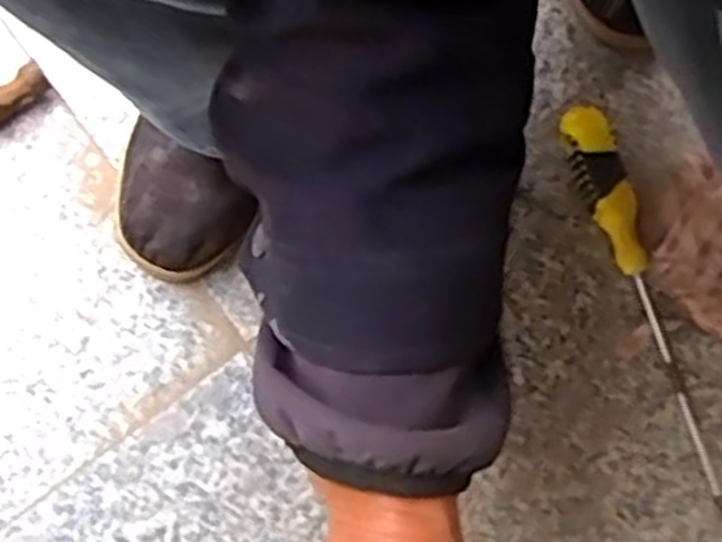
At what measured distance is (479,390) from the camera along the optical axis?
346mm

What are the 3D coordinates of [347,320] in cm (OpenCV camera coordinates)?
(-0.5, 1.7, 32.3)

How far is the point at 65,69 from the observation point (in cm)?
58.7

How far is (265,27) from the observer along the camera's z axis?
0.304 metres

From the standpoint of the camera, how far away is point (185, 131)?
0.489 m

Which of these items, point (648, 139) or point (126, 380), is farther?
point (648, 139)

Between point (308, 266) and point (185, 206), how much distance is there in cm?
24.5

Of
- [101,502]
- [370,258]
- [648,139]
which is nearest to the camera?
[370,258]

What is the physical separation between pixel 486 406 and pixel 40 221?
35.4cm

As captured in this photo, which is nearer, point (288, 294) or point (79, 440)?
point (288, 294)

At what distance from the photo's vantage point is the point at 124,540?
53.4 cm

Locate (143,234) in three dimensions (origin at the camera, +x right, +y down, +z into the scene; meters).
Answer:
(-0.133, -0.023, 0.552)

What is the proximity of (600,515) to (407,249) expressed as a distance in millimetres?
314

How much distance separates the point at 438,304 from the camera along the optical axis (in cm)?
32.4

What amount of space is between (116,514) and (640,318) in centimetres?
33.6

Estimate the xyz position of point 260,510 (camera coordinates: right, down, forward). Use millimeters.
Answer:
(-60, 139, 545)

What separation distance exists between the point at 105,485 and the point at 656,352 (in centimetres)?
33.9

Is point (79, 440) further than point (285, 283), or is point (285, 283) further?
point (79, 440)

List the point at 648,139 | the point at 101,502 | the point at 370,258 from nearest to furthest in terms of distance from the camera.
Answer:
1. the point at 370,258
2. the point at 101,502
3. the point at 648,139

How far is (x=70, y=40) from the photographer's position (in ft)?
1.207

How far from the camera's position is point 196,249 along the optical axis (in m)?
0.552

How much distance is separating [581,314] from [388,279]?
30.8 centimetres

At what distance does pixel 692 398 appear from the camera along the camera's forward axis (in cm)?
58.1
